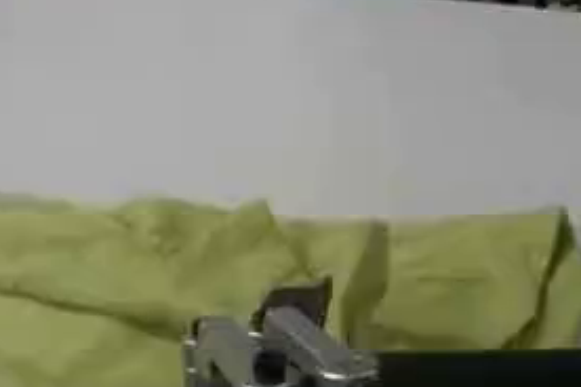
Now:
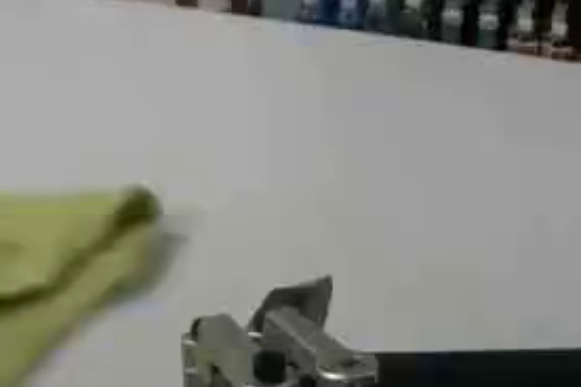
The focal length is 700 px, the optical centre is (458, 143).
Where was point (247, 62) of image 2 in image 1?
[301, 28]
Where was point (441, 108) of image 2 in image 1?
[494, 65]
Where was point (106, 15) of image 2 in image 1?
out of view
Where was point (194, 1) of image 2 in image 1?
out of view
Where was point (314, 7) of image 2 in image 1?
out of view
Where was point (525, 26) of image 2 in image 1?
out of view
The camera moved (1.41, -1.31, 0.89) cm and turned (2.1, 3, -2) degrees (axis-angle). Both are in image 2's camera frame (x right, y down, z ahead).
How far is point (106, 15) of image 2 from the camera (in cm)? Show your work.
Match in image 1: out of view, so can't triangulate
Depth ≈ 62.9 cm
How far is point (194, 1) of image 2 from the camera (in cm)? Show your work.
Match in image 1: out of view, so can't triangulate
Depth ≈ 134.1 cm
